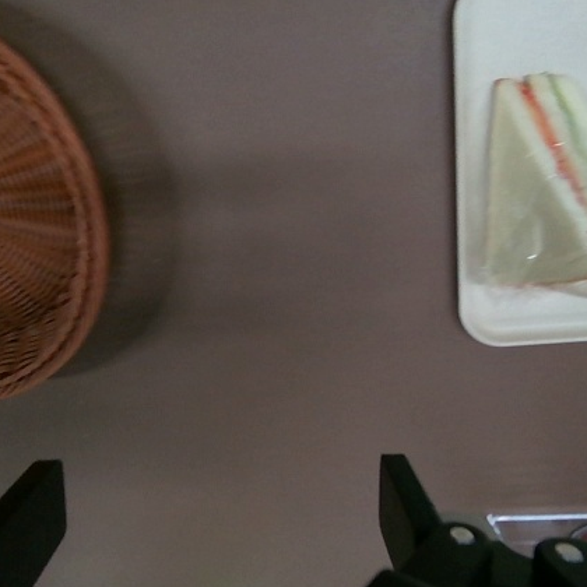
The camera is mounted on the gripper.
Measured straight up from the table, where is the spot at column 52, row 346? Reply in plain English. It's 61 mm up.
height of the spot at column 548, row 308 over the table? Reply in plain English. It's 0 mm up.
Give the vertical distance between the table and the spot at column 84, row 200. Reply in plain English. It's 52 mm up.
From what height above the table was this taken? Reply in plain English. It's 397 mm up.
